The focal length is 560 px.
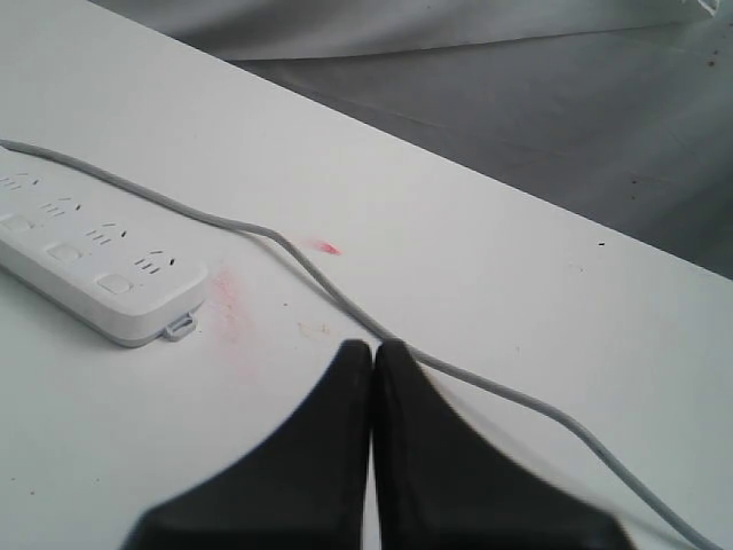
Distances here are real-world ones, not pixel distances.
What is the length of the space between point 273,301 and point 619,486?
0.263 metres

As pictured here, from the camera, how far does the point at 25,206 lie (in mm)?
383

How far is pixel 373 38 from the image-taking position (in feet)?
4.377

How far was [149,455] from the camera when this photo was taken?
0.296 metres

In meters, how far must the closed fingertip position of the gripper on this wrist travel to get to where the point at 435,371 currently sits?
0.294

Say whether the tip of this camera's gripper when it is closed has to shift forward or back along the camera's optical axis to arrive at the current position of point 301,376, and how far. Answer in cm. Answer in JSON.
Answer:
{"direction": "forward", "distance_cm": 24.7}

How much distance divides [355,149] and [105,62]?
0.325 meters

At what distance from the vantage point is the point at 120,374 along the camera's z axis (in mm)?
331

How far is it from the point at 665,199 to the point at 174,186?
117.3cm

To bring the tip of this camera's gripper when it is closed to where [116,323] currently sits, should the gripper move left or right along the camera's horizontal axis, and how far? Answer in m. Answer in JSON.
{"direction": "left", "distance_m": 0.145}

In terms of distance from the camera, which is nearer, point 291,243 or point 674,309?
point 291,243

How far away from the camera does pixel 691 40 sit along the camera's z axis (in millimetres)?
1156

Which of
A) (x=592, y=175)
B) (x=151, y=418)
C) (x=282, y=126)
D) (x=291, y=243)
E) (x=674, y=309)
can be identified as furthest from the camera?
(x=592, y=175)

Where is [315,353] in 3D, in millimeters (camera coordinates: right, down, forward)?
(-34, 70, 387)

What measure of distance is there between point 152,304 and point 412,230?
289 mm

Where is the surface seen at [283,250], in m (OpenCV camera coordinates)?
(-0.069, 0.000, 0.475)

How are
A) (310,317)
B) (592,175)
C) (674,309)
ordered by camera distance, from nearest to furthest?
1. (310,317)
2. (674,309)
3. (592,175)

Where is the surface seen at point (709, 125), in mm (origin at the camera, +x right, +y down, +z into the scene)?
(734, -267, 1218)

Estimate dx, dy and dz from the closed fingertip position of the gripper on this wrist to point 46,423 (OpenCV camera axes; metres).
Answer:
(-0.166, 0.055, 0.174)

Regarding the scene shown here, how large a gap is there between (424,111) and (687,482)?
110.9 cm

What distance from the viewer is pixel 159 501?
27.9 cm

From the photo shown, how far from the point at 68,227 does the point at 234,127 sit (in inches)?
11.90

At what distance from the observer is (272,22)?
1.390m

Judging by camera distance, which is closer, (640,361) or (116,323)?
(116,323)

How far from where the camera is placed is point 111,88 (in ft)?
2.110

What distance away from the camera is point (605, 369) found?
18.29 inches

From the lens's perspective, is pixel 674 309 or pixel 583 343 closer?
pixel 583 343
